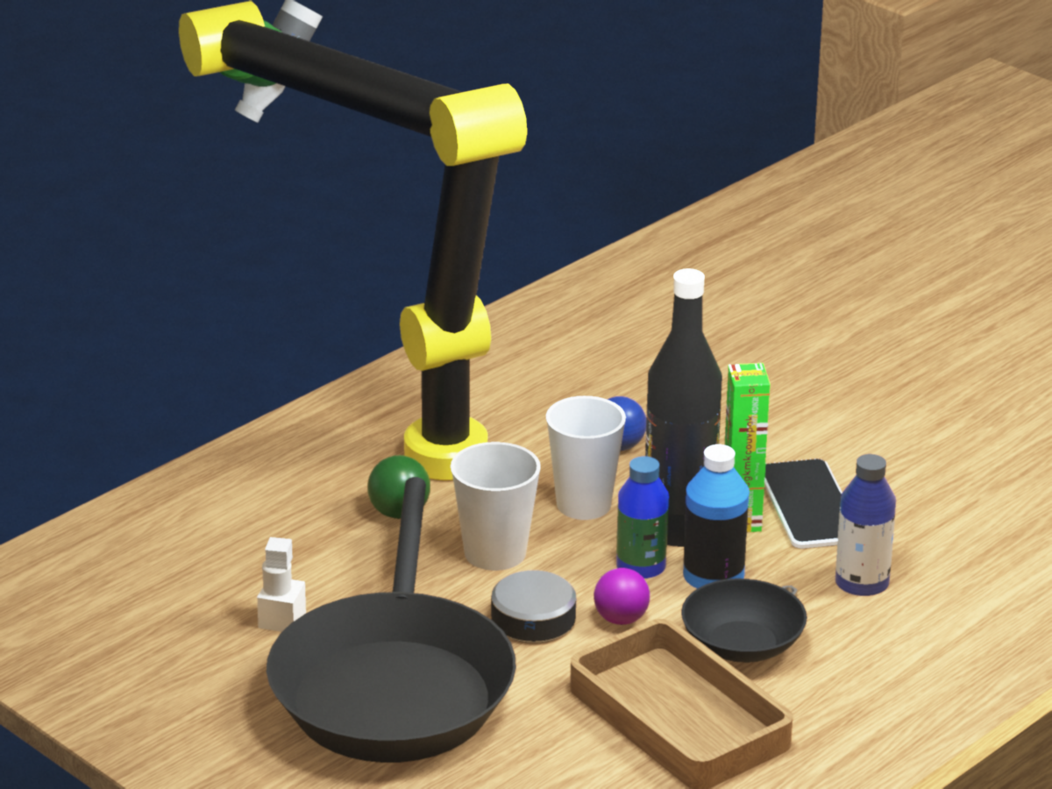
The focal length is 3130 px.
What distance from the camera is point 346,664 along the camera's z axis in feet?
10.064

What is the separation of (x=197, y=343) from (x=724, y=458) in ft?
7.750

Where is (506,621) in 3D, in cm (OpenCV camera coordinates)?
(-2.0, 22.5, 310.1)

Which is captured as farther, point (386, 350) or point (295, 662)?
point (386, 350)

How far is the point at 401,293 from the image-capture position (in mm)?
5513

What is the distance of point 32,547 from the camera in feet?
10.645

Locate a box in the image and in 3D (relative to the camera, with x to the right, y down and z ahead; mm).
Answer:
[749, 431], at (229, 38, 3213)

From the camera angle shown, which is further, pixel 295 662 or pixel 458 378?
pixel 458 378

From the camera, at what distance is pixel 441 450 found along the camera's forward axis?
3.347 metres

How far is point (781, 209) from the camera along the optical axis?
3896mm

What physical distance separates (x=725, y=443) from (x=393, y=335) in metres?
2.176

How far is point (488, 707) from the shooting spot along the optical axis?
294.3 cm

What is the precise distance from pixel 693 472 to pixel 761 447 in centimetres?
7.6

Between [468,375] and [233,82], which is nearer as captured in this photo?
[468,375]

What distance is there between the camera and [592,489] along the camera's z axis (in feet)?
10.738

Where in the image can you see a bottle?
[683, 400]

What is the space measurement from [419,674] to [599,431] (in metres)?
0.391

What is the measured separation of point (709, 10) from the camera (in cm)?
654.9

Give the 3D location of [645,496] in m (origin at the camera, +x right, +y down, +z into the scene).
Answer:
(0.121, 0.103, 3.160)
